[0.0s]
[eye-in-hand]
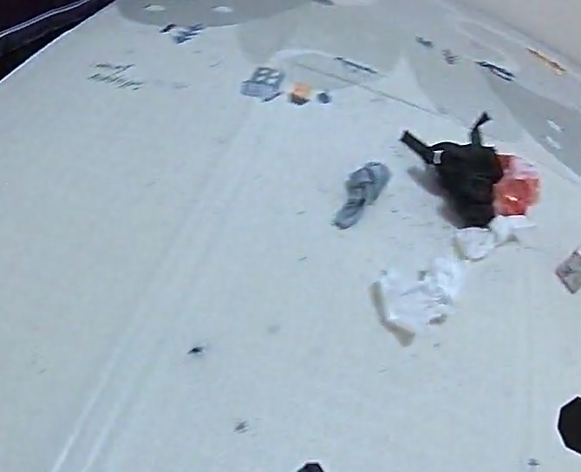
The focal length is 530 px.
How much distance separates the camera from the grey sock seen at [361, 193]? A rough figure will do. 0.62 metres
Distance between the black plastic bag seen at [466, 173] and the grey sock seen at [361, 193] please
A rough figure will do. 0.15 metres
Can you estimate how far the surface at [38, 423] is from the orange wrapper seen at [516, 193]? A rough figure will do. 0.64 metres
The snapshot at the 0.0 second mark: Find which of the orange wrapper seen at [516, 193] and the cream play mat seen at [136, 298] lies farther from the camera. The orange wrapper
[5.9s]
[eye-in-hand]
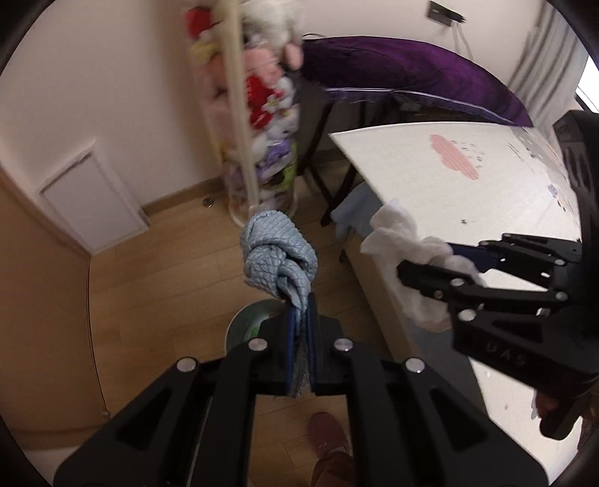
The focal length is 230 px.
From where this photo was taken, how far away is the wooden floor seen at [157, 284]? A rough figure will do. 0.76 metres
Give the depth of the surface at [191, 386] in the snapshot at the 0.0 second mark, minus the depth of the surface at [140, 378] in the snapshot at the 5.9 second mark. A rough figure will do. -0.17 metres
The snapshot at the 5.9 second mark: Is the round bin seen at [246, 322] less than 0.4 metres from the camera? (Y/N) N
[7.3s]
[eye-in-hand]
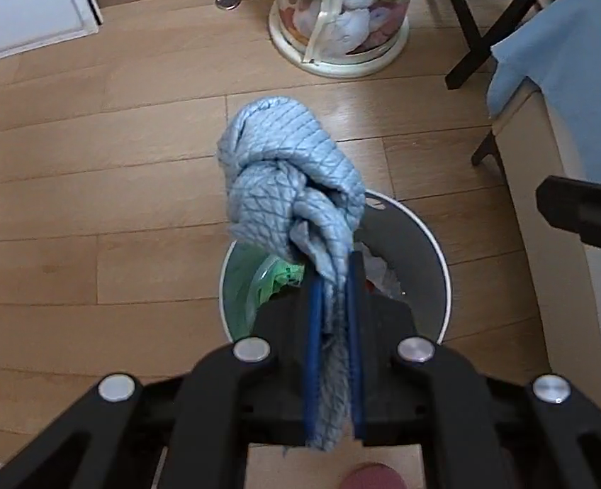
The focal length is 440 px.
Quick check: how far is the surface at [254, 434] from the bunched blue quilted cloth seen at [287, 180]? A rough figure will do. 0.07 metres
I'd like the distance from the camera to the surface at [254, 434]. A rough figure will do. 0.07 metres
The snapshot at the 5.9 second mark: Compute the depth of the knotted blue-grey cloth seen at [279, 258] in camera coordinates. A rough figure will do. 0.12 metres
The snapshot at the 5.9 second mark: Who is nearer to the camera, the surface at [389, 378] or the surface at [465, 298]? The surface at [389, 378]
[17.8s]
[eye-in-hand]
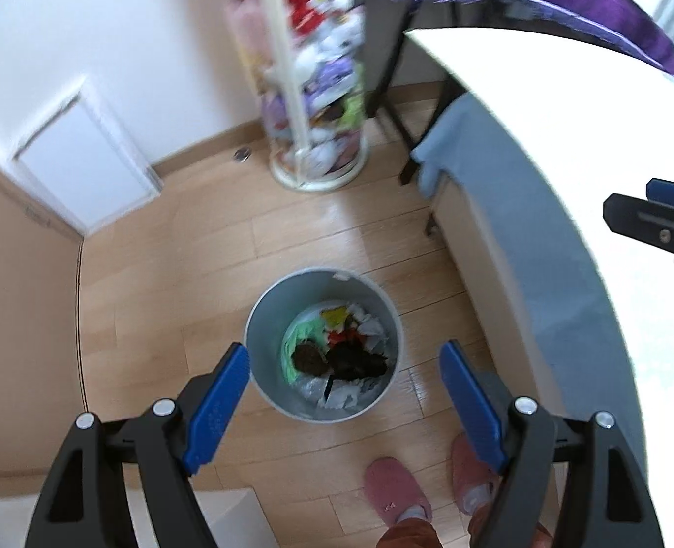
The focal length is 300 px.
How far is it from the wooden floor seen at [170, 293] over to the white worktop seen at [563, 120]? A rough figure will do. 0.90 metres
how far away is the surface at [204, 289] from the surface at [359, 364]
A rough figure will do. 0.44 metres
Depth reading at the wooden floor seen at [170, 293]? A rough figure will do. 0.74 metres
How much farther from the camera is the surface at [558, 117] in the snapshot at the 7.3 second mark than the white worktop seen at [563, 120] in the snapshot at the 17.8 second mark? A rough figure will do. 0.19 metres
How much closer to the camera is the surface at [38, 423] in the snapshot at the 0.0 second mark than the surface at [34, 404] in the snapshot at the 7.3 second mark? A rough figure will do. 0.28 metres
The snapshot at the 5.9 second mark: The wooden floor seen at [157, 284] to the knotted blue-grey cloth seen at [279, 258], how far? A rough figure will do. 0.86 metres
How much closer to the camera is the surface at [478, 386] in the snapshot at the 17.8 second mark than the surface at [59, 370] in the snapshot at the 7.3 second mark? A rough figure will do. 0.57 metres
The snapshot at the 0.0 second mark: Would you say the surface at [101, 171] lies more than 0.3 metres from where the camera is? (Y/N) Y
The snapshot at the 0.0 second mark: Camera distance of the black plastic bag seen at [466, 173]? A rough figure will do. 0.66 metres
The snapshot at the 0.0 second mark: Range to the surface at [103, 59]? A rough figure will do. 0.76 metres
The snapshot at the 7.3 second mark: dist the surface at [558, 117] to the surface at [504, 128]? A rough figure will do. 0.14 metres
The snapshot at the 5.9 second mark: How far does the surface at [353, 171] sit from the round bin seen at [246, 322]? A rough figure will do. 0.55 metres
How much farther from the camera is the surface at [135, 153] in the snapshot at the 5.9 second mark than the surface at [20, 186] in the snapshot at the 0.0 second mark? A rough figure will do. 0.09 metres
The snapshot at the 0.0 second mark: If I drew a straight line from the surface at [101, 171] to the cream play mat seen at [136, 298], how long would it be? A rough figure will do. 0.18 metres
